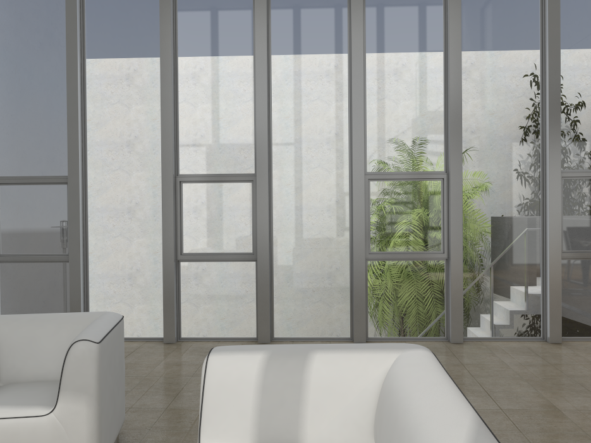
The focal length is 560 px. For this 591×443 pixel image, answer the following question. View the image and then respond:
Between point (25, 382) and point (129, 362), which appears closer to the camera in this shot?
point (25, 382)

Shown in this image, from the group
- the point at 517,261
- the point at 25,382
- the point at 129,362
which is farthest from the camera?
the point at 517,261

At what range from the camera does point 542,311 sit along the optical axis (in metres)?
5.33

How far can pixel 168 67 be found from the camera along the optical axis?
5.36 meters

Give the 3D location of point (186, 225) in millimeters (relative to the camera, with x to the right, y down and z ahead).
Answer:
(-1063, 37, 5503)

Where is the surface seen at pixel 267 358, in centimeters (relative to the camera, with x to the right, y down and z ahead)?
(-11, 55, 227)

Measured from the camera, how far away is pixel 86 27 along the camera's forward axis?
5510 millimetres

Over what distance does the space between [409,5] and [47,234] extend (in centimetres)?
419

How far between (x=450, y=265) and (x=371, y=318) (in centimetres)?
91

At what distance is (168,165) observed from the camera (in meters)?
5.38

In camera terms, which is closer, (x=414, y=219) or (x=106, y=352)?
(x=106, y=352)

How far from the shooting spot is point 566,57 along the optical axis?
5.26 m

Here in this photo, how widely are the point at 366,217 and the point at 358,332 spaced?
110 centimetres

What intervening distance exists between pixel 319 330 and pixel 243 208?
1400mm

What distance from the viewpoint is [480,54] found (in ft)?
17.4

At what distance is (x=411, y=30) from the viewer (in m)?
5.34

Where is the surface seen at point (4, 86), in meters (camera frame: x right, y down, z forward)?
(-2.88, -1.33, 5.57)

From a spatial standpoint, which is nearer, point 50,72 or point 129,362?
point 129,362

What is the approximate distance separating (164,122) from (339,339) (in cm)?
267

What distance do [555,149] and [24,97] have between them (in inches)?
202

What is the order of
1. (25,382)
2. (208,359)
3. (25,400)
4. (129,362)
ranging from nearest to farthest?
(208,359), (25,400), (25,382), (129,362)

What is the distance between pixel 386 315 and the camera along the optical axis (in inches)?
213

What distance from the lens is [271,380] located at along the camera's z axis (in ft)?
7.29
